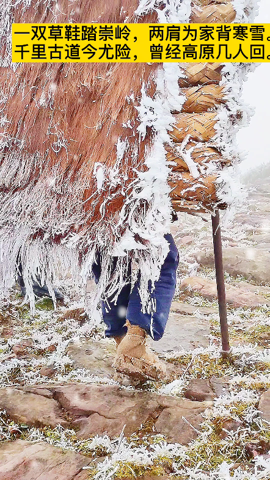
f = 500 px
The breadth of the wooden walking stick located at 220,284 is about 3 cm.
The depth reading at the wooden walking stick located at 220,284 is 202 cm.
